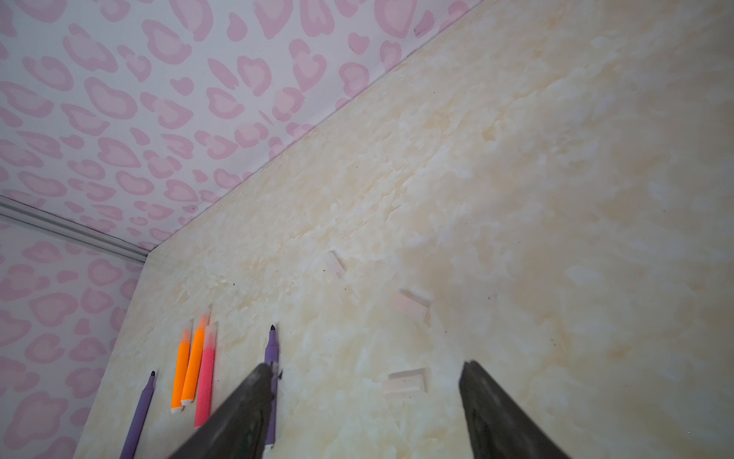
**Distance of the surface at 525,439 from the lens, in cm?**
Around 6.0 cm.

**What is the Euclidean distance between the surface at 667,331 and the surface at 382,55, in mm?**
Around 507 mm.

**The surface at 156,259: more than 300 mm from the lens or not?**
Yes.

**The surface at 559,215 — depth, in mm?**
Around 223 mm.

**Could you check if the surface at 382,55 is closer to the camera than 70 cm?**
Yes.

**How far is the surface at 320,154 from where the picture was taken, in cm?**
Around 46.9 cm.

